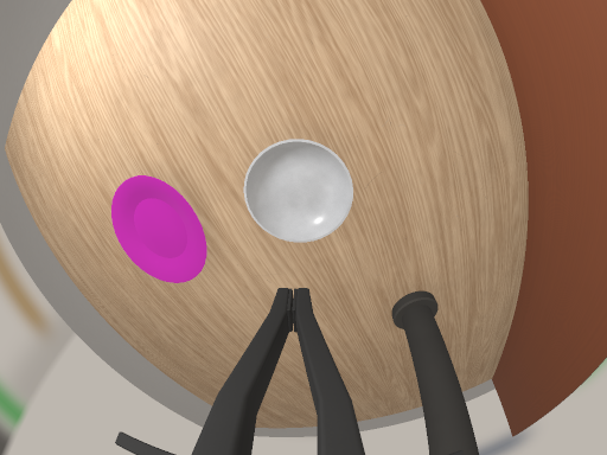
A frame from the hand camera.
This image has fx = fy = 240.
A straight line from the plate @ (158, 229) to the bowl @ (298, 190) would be 25 centimetres long.
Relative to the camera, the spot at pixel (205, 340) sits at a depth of 50 centimetres.
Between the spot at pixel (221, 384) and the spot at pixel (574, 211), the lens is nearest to the spot at pixel (574, 211).
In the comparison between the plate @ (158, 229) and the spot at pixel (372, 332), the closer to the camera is the plate @ (158, 229).
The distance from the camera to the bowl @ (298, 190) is 31 centimetres.
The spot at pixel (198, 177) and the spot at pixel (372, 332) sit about 43 centimetres from each other.
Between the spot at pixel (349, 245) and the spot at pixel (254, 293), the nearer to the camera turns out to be the spot at pixel (349, 245).
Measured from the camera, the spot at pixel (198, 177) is 31 centimetres away.
